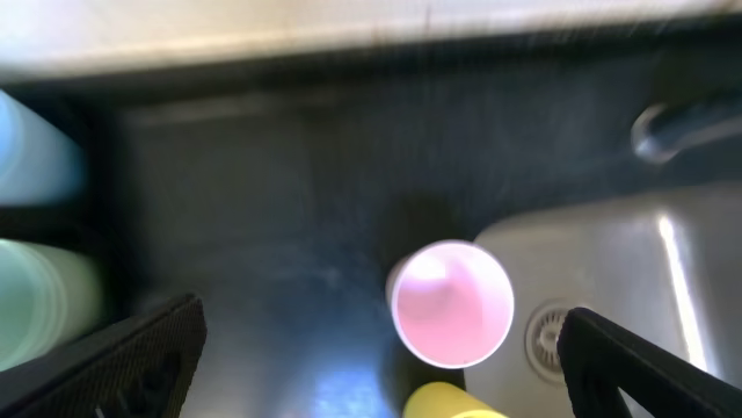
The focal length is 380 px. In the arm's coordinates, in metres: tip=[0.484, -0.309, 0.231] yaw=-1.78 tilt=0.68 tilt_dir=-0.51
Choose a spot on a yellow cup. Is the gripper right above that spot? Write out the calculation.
Yellow cup: pixel (438, 401)
Where the gripper would land: (317, 300)
Gap right in the image ≈ 0.083 m
Gap up in the image ≈ -0.062 m
Image right, in the arm's axes = (cos(yaw), sin(yaw)) = (cos(-1.78), sin(-1.78)) = (-0.208, -0.978)
Image up, in the arm's axes = (-sin(yaw), cos(yaw)) = (0.978, -0.208)
Move = gap right × image right + gap up × image up = 0.083 × (-0.208, -0.978) + (-0.062) × (0.978, -0.208) = (-0.078, -0.068) m
New position = tip + move = (0.484, -0.309) + (-0.078, -0.068) = (0.406, -0.377) m
Distance to move = √((-0.078)² + (-0.068)²) = 0.103 m
Lined up (within 0.02 m)? 0.103 ≥ 0.02, so no
